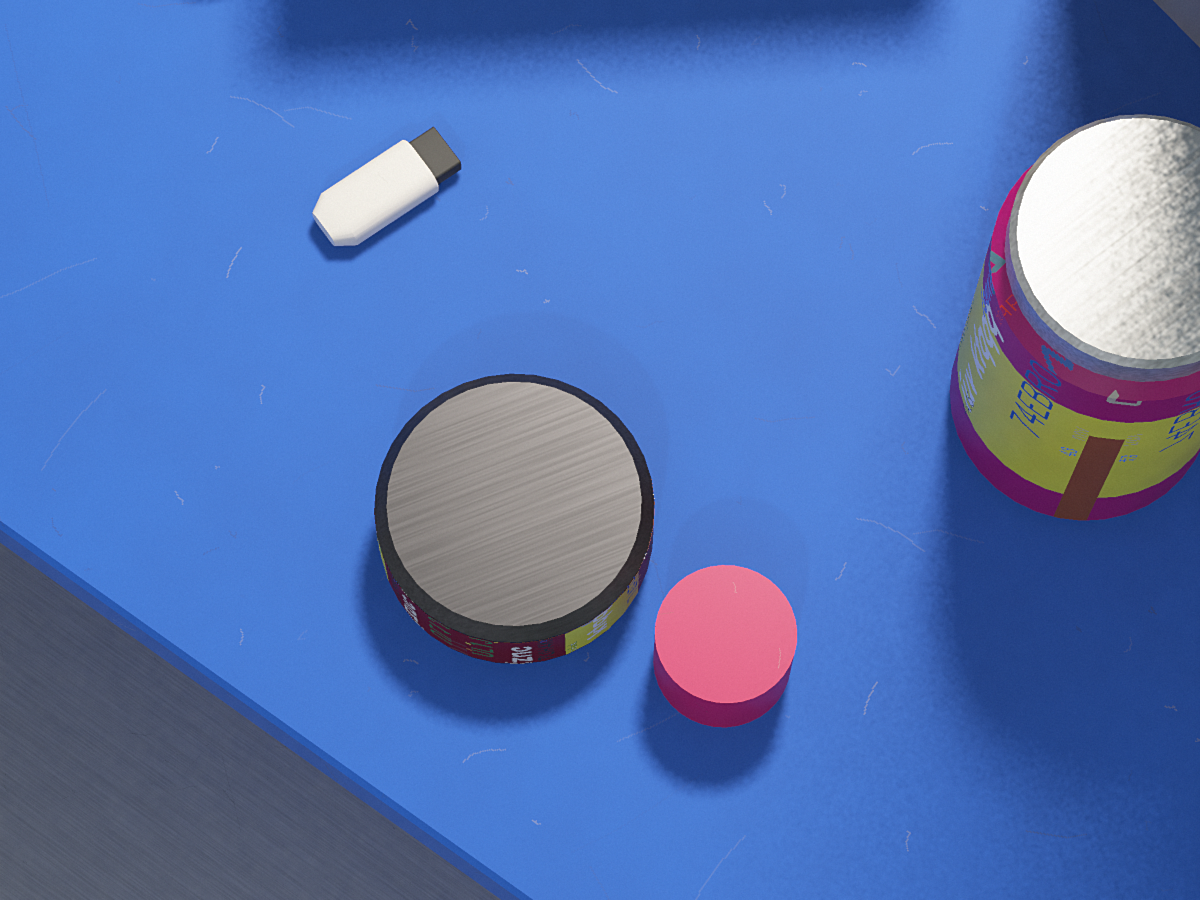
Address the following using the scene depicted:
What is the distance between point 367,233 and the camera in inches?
43.26

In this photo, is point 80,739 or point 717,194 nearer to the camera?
point 717,194

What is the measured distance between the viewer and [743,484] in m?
1.08

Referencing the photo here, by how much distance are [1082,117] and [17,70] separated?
346mm

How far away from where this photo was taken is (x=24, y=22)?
3.704ft

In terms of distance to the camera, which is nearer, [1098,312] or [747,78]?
[1098,312]

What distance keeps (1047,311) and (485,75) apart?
0.829ft

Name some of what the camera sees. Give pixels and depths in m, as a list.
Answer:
- plug (385, 188): 1.099 m
- can (515, 518): 1.042 m

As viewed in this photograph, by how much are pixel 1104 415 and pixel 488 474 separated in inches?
7.51

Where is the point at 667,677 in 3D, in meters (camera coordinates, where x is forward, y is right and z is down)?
(1.036, 0.020, 0.068)

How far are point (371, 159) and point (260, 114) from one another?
4.0 cm

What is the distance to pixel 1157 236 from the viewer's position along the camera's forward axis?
0.95 m

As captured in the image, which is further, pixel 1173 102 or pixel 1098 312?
pixel 1173 102

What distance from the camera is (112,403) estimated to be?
1090 millimetres

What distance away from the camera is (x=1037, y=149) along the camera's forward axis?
1116 millimetres

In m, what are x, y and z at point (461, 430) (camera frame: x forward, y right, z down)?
(1.050, -0.042, -0.006)

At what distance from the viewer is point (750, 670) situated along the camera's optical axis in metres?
1.03

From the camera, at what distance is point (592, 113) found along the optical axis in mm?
1120
